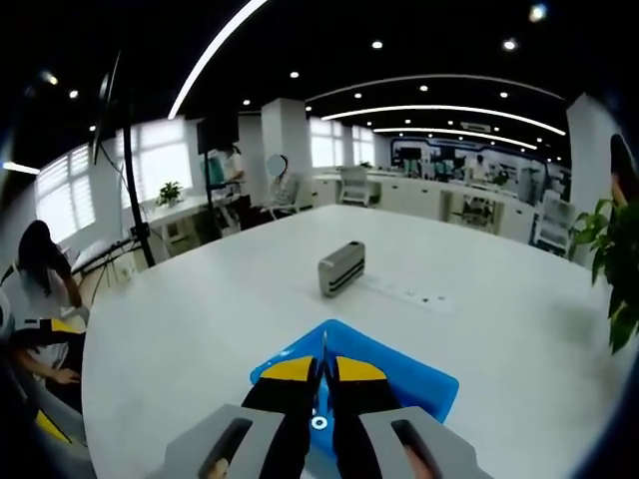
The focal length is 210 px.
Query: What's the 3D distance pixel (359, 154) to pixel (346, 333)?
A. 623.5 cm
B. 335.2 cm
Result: A
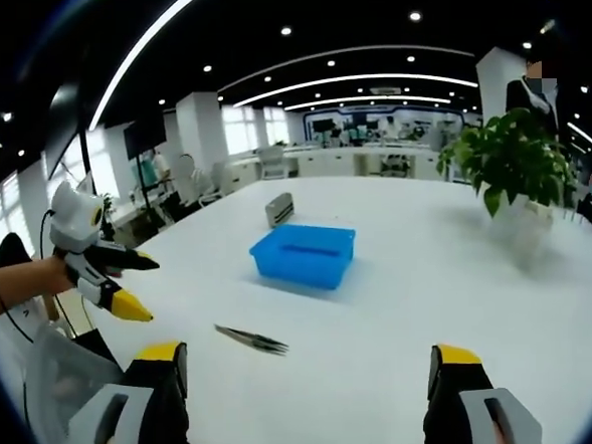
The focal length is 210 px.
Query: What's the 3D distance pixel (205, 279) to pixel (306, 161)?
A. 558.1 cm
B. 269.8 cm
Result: B
